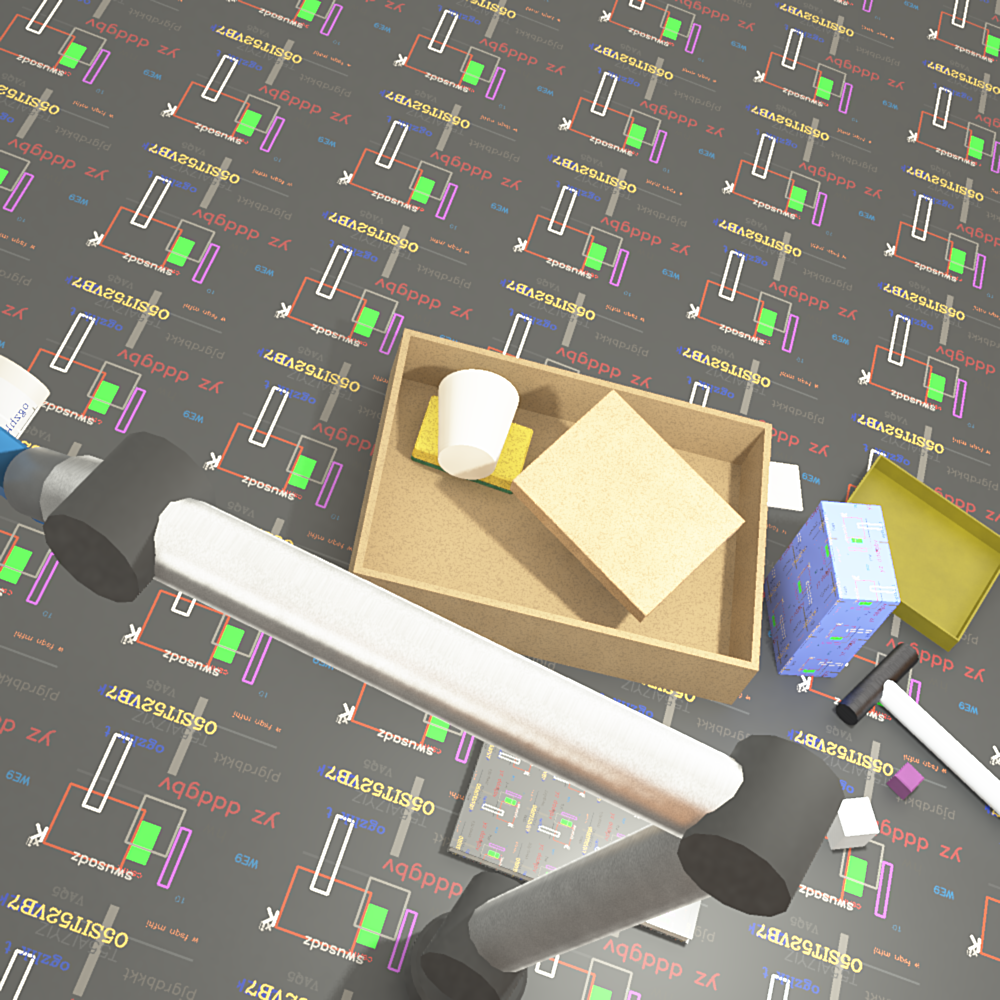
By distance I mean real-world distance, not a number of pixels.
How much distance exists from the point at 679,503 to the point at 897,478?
35.0 centimetres

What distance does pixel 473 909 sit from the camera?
1474 mm

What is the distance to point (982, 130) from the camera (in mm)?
2358

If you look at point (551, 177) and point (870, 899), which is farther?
point (551, 177)

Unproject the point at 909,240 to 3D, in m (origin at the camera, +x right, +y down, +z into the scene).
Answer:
(0.503, -0.319, 2.212)

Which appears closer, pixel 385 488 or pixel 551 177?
pixel 385 488

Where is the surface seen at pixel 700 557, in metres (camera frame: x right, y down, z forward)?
(0.195, 0.056, 1.748)

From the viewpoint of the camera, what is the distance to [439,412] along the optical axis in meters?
1.839

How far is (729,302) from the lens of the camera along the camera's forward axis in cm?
208.3

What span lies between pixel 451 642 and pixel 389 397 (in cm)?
68.2

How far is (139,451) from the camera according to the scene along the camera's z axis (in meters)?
1.194

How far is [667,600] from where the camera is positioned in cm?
183.5

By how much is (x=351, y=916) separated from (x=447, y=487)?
0.468 meters

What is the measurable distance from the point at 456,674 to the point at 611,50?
1.315 m

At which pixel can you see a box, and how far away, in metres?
(830, 589), 1.715 metres

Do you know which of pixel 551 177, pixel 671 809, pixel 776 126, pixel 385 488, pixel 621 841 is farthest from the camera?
pixel 776 126

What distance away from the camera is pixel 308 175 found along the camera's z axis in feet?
6.663

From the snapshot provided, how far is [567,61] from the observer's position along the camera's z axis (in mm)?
2236

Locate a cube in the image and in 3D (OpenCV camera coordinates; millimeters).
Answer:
(905, 781), at (397, 276, 1764)
